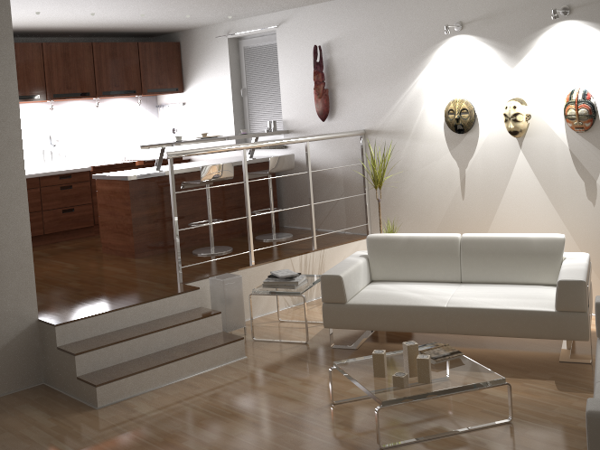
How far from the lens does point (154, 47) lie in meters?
9.42

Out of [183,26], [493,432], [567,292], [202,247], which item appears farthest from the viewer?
[183,26]

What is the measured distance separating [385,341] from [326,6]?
140 inches

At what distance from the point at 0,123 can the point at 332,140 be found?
146 inches

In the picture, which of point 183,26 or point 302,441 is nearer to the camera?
point 302,441

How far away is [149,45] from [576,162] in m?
5.33

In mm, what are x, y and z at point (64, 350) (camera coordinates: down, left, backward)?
(821, 1554, -5274)

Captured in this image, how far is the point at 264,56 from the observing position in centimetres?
880

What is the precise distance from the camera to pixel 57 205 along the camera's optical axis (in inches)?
343

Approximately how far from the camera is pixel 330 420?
4645 mm

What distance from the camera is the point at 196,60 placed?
31.1ft

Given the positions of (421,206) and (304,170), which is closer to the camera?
(421,206)

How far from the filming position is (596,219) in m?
6.18

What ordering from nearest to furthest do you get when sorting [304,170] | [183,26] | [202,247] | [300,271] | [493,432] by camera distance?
[493,432] → [300,271] → [202,247] → [304,170] → [183,26]

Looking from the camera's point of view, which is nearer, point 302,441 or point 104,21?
point 302,441

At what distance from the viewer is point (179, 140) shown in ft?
24.9

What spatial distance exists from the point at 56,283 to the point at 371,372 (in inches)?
125

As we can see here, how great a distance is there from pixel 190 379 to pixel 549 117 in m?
3.42

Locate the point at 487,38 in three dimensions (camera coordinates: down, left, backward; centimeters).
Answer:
(-156, -157, -657)

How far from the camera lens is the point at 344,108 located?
786 centimetres

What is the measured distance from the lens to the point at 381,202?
7.71m

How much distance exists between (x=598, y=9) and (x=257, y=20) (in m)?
3.88

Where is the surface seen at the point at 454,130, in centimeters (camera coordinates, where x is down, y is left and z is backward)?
(-83, -135, -693)
